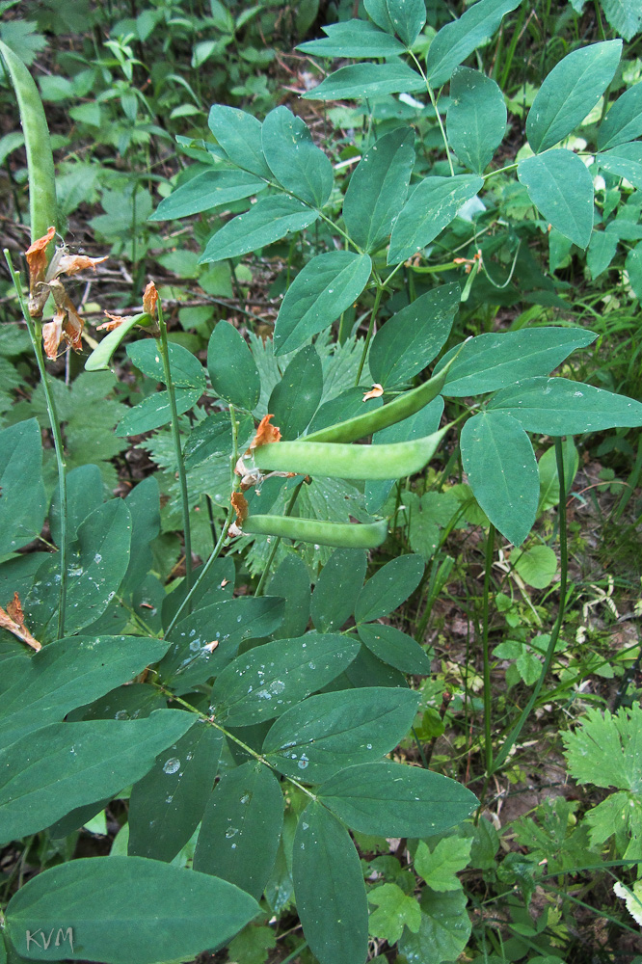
Depth estimate for the pointed leaflet at pixel (510,357), please. Give it in cm. Digits only. 24.5
